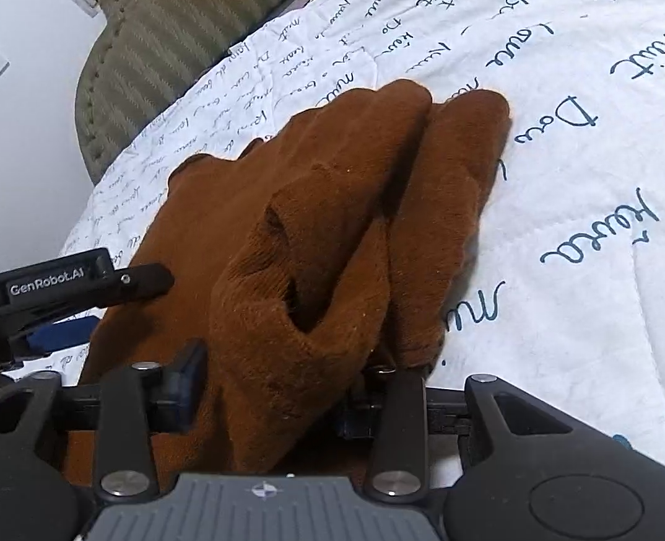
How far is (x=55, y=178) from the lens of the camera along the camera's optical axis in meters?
1.163

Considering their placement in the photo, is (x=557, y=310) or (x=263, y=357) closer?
(x=263, y=357)

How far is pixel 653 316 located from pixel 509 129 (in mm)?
112

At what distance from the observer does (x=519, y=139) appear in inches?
7.09

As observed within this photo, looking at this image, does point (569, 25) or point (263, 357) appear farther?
point (569, 25)

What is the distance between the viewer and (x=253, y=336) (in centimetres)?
10.7

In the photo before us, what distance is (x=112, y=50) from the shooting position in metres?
1.113

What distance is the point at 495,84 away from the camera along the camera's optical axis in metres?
0.213

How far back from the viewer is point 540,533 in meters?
0.049

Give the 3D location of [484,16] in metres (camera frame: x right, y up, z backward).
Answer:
(0.105, 0.161, -0.259)

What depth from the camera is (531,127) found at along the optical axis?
179mm

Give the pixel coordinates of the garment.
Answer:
[330, 172]

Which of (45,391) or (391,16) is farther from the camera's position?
(391,16)

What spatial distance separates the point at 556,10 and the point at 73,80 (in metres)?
1.330

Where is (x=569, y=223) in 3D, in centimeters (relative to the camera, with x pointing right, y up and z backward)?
(8.0, 1.4, -14.1)

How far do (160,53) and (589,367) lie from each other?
1.375 meters

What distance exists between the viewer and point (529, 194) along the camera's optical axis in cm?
16.1

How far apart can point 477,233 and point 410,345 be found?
53 mm
